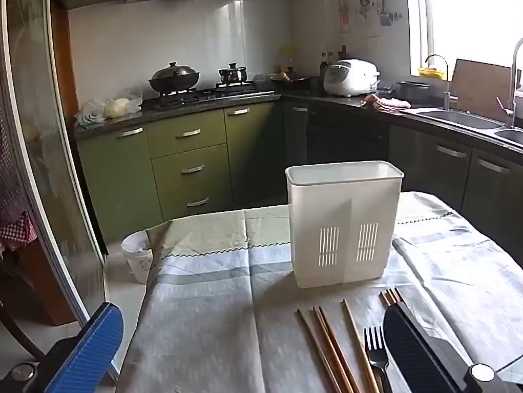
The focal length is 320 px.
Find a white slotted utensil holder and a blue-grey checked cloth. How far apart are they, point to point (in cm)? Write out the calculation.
White slotted utensil holder: pixel (343, 224), depth ≈ 38.2 cm
Blue-grey checked cloth: pixel (214, 345), depth ≈ 35.5 cm
Gap across the image ≈ 21.4 cm
Depth gap = 38.2 − 35.5 = 2.7 cm
Distance = √(gap across the image² + depth gap²) = √(21.4² + 2.7²) = 21.6 cm
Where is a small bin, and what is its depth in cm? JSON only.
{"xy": [138, 255], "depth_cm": 152.2}
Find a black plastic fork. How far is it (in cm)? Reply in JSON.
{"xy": [383, 383], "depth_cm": 27.9}
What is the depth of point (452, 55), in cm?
134.8
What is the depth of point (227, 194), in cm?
204.4
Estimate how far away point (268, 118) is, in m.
1.926
